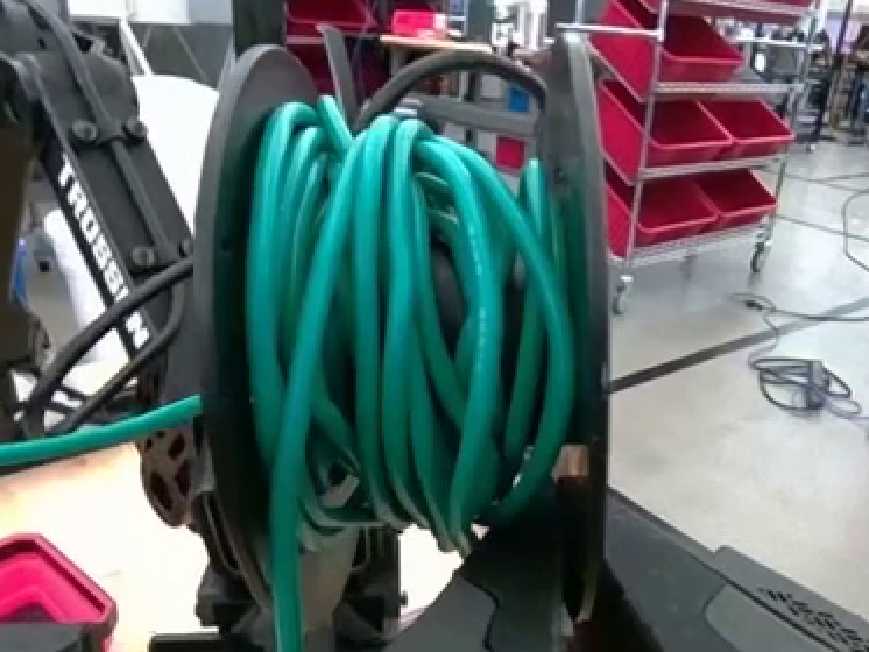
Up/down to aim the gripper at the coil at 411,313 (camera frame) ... up
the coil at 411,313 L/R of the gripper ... left
